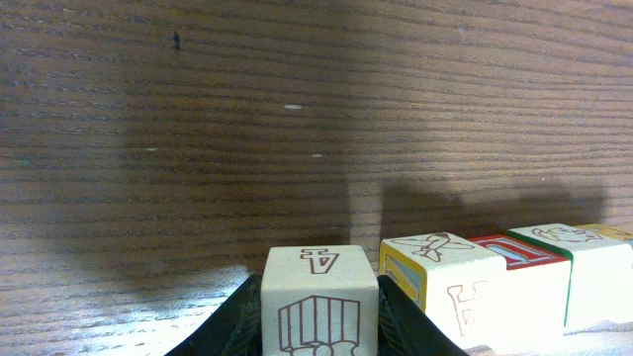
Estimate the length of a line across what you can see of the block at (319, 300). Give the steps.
True size ≈ 2.8 cm
Opposite edges: (261, 300), (377, 300)
Apparent size = 377 - 261 = 116 px
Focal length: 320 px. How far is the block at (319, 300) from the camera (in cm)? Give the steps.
Depth = focal length · true size / apparent size = 320 · 2.8 / 116 = 7.7 cm
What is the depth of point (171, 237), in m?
0.099
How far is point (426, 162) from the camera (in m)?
0.125
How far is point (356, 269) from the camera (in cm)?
8.6
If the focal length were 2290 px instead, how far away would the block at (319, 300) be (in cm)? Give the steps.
Depth = focal length · true size / apparent size = 2290 · 2.8 / 116 = 55.3 cm
